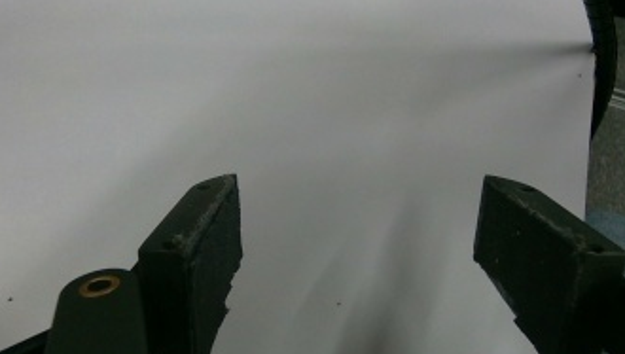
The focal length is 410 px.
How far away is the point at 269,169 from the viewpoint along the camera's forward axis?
0.18 metres

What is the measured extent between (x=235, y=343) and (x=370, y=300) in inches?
1.87

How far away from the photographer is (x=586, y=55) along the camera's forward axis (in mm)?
227

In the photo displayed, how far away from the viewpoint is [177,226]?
0.249ft

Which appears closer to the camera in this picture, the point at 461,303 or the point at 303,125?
the point at 461,303

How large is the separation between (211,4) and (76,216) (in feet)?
0.51

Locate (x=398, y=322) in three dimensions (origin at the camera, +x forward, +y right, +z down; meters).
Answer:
(0.138, 0.029, 0.049)

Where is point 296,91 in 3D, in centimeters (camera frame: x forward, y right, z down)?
(20.8, -0.8, -4.3)

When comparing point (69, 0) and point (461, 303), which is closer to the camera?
point (461, 303)

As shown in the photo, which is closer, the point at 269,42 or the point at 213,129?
the point at 213,129

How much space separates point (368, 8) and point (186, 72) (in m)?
0.12

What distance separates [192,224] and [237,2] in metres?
0.22

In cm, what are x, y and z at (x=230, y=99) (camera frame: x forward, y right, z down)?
(20.4, -4.0, -3.8)

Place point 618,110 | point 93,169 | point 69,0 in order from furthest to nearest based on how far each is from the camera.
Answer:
point 618,110
point 69,0
point 93,169

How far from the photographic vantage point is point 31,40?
23.1cm

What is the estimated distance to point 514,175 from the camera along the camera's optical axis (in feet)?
0.58

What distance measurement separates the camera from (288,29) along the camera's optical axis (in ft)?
0.79

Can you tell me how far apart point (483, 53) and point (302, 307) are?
0.17 m

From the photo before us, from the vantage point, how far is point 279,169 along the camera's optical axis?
17.8 cm

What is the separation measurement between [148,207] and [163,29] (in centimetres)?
12.3

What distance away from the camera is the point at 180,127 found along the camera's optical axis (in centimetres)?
19.2

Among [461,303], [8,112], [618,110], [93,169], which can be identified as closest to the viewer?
[461,303]

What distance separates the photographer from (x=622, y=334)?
0.213 ft
